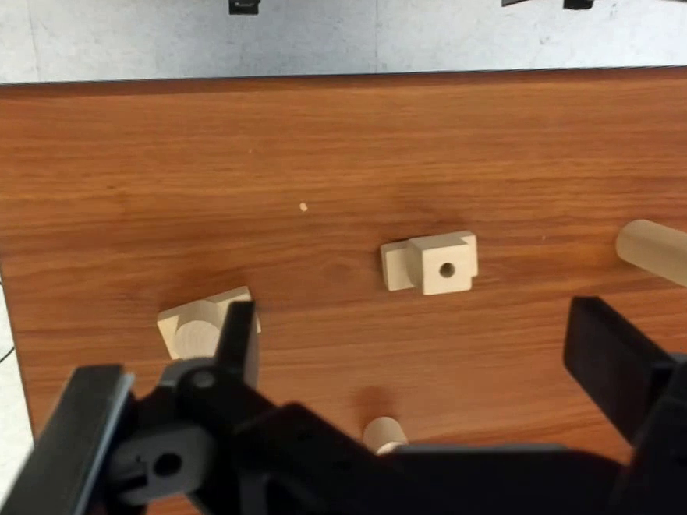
> hey which is further back, pixel (368,397) or pixel (298,94)
Options: pixel (298,94) | pixel (368,397)
pixel (368,397)
> Which lies at a shorter distance from the camera: pixel (217,400) or pixel (655,139)?
Options: pixel (217,400) | pixel (655,139)
pixel (217,400)
> For this image, determine the depth of pixel (568,349).
Options: 5.6 centimetres | 8.0 centimetres | 16.5 centimetres | 11.5 centimetres
16.5 centimetres
> Looking at this photo, what's the depth of pixel (674,490)?
Options: 8.1 centimetres | 5.1 centimetres | 3.3 centimetres
8.1 centimetres
> Has pixel (273,308) got more than 70 centimetres of space between it and the camera?
Options: No | Yes
No
> How long would a straight line from pixel (368,397) to pixel (217,400) be?
Options: 67.6 centimetres | 22.4 centimetres | 32.4 centimetres | 46.8 centimetres
32.4 centimetres
